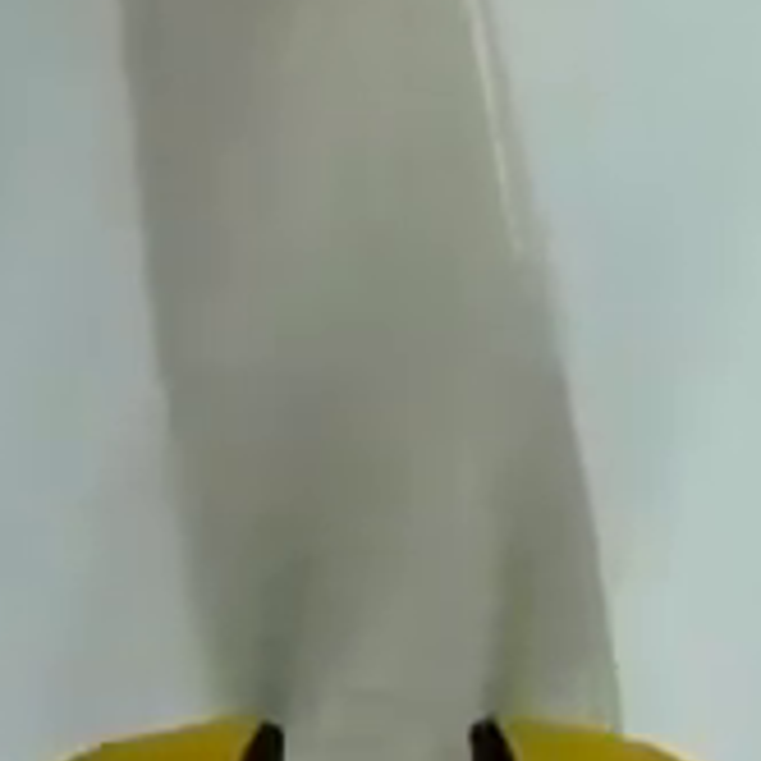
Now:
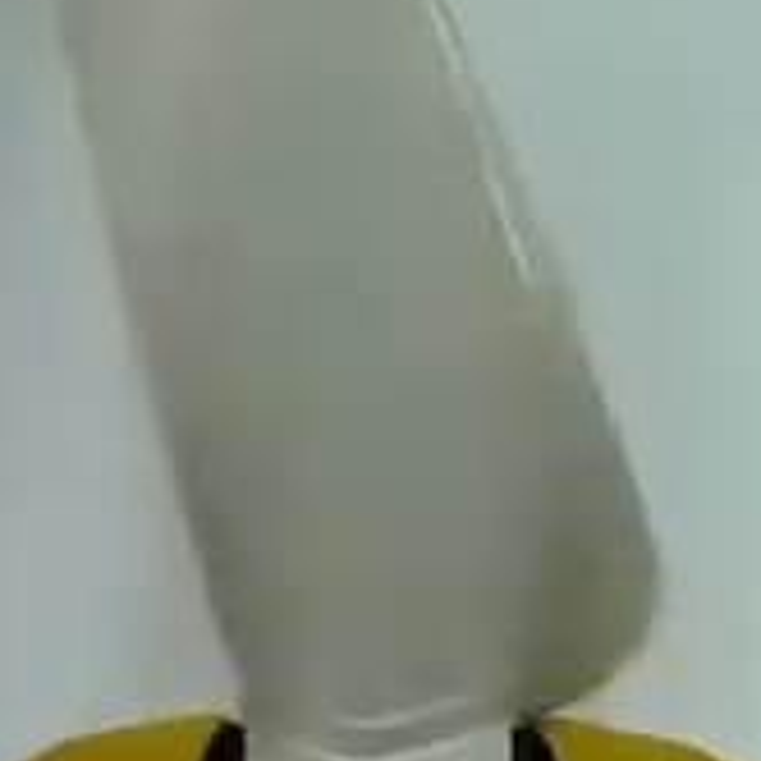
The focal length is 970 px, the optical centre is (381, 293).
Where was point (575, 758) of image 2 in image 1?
on the gripper
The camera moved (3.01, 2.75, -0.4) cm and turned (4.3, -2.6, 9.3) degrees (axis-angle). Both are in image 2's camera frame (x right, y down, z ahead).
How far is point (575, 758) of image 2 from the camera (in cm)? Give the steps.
Same point in image 1: it moves with the camera, so can't triangulate
Depth ≈ 9.3 cm
